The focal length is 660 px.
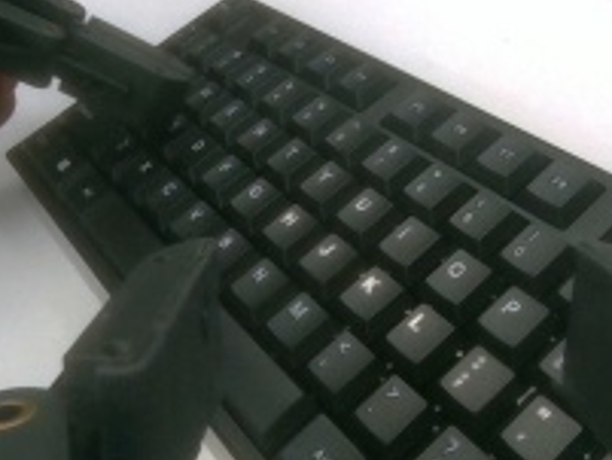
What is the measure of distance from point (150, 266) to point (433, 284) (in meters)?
0.098

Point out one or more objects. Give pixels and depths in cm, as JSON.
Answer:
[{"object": "keys", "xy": [388, 162], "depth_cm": 20.7}]

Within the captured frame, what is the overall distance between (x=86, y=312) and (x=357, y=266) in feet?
0.336

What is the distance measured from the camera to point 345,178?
0.207 metres

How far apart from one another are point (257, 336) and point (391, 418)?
4.9 cm

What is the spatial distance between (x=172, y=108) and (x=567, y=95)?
5.66 inches

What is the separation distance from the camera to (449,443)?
14.6 centimetres

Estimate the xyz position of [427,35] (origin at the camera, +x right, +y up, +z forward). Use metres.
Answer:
(0.052, 0.083, 0.282)

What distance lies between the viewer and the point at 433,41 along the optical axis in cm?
27.8

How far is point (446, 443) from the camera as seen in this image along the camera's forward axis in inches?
5.77

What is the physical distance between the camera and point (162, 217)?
0.224m

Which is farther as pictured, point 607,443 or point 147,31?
point 147,31

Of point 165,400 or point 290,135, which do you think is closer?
point 165,400

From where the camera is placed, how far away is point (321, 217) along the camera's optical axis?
0.675ft

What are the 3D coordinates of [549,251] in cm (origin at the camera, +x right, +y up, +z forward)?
(6.4, -0.6, 16.9)

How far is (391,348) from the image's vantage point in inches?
6.58

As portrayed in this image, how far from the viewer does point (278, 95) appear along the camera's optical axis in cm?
24.5

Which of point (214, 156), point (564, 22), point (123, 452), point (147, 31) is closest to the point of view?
point (123, 452)
